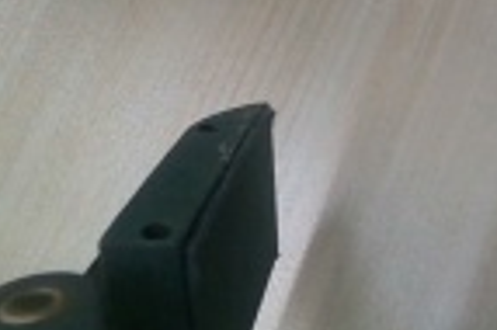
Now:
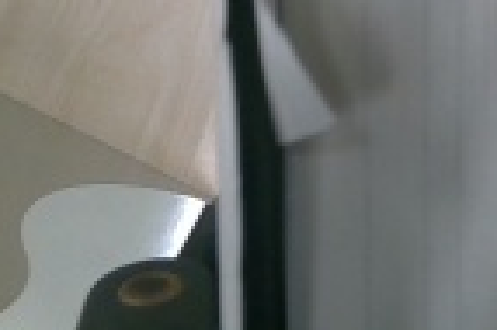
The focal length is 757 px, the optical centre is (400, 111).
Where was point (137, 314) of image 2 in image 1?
on the gripper
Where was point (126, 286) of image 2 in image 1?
on the gripper
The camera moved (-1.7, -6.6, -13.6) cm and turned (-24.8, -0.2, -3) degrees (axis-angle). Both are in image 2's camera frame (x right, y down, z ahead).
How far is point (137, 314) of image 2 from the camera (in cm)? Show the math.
Same point in image 1: it moves with the camera, so can't triangulate
Depth ≈ 6.8 cm
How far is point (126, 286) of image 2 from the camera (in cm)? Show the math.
Same point in image 1: it moves with the camera, so can't triangulate
Depth ≈ 7.2 cm
